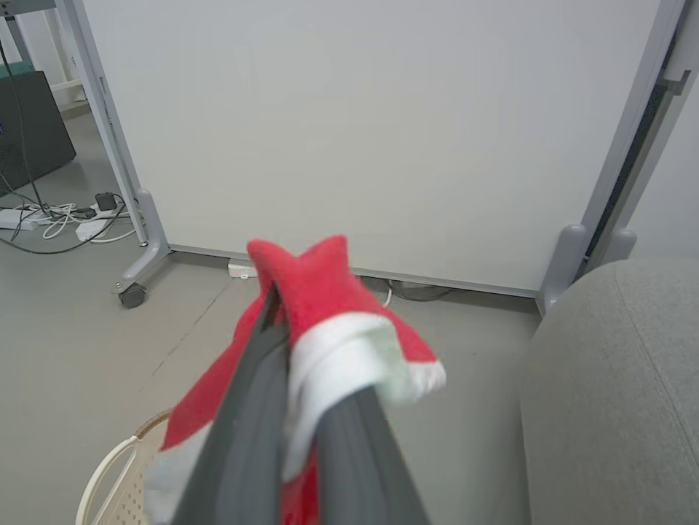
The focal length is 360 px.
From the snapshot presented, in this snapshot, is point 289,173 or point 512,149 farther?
point 289,173

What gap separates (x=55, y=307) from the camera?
826 millimetres

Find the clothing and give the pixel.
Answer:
(317, 295)

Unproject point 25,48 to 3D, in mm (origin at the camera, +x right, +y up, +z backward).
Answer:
(-1718, 1146, -1607)

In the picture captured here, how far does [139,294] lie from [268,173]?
45.1 centimetres

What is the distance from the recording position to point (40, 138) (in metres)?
1.579

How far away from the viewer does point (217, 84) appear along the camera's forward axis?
658 millimetres

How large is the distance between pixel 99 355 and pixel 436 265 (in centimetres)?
76.4

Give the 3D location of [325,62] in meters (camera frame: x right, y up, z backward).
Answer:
(-0.041, 0.345, -0.605)

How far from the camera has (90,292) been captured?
0.877 m

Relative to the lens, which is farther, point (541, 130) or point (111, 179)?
point (111, 179)

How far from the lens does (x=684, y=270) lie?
39.7 centimetres

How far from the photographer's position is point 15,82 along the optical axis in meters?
1.379

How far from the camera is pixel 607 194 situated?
0.650 metres

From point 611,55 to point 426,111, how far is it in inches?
10.39

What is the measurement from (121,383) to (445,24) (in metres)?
0.856

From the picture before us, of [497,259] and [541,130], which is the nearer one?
[541,130]

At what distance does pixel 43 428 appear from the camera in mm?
568
